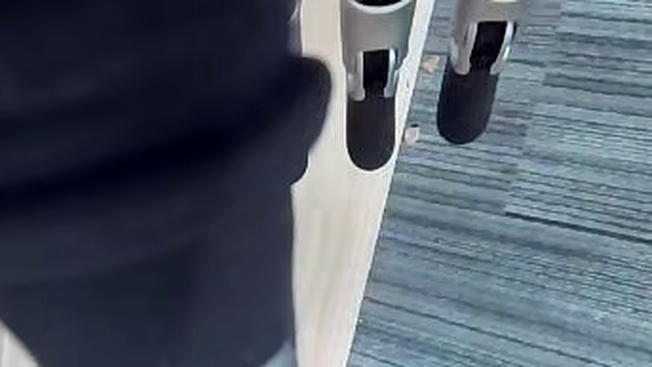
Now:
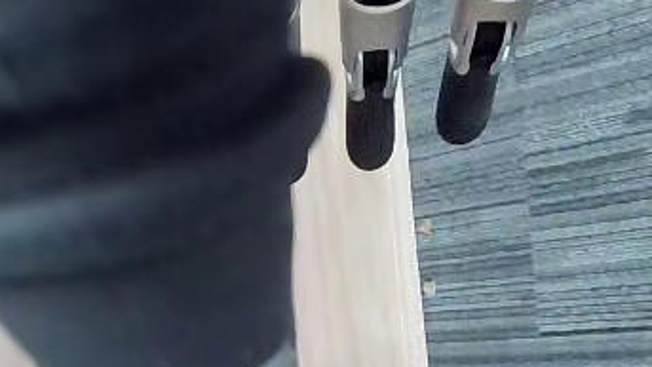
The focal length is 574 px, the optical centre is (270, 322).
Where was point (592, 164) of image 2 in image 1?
[624, 45]
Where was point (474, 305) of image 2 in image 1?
[451, 165]
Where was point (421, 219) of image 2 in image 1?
[429, 55]
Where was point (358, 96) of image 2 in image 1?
on the gripper
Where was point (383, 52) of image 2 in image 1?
on the gripper
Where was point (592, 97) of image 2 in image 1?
out of view
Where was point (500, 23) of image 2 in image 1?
on the gripper
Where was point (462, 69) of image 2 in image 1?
on the gripper
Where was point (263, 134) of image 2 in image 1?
on the gripper
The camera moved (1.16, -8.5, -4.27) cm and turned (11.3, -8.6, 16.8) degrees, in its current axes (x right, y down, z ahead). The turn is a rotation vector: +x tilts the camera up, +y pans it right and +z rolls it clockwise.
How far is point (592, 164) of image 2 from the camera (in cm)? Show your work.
Match in image 1: (624, 45)
Lens distortion: small
With the camera's turn undone = (624, 45) rotated by (-11.3, 8.6, -16.8) degrees = (630, 54)
Parallax in y = 54 - 164 = -110 px
Pixels from centre = 54 - 322 = -268 px
Depth = (focal length * move down - pixels from centre * move ahead) / parallax = (574 * (-8.5) - (-268) * (-4.27)) / (-110) = (-4879 - 1144.36) / (-110) = -6023.36 / (-110) = 54.8 cm
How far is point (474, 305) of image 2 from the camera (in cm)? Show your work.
Match in image 1: (451, 165)
Lens distortion: small
With the camera's turn undone = (451, 165) rotated by (-11.3, 8.6, -16.8) degrees = (501, 217)
Parallax in y = 217 - 305 = -88 px
Pixels from centre = 217 - 322 = -105 px
Depth = (focal length * move down - pixels from centre * move ahead) / parallax = (574 * (-8.5) - (-105) * (-4.27)) / (-88) = (-4879 - 448.35) / (-88) = -5327.35 / (-88) = 60.5 cm
